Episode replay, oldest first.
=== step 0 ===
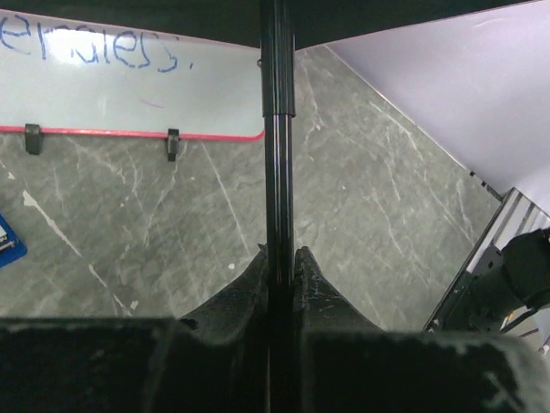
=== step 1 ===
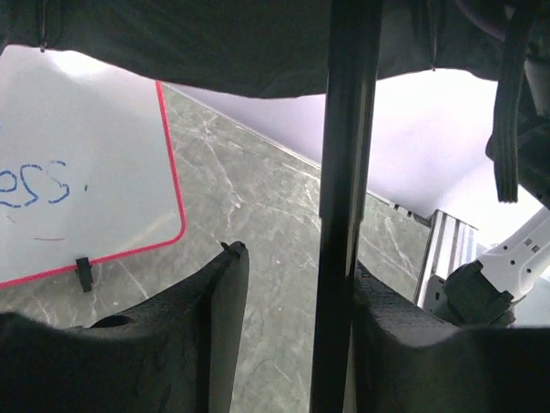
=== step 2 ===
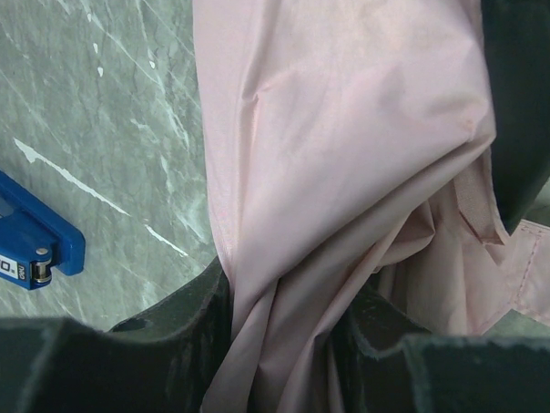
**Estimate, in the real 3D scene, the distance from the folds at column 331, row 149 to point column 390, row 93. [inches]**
0.6 in

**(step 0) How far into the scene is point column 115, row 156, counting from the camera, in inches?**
19.8 in

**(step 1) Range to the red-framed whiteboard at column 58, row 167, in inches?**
18.0 in

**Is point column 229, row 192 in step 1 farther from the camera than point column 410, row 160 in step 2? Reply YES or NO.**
YES

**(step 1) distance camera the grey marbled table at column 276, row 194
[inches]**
27.3 in

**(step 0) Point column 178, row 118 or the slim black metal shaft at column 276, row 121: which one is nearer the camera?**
the slim black metal shaft at column 276, row 121

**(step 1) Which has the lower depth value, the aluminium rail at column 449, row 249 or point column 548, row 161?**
point column 548, row 161

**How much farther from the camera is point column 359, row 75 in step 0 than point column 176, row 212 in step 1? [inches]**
10.1 in

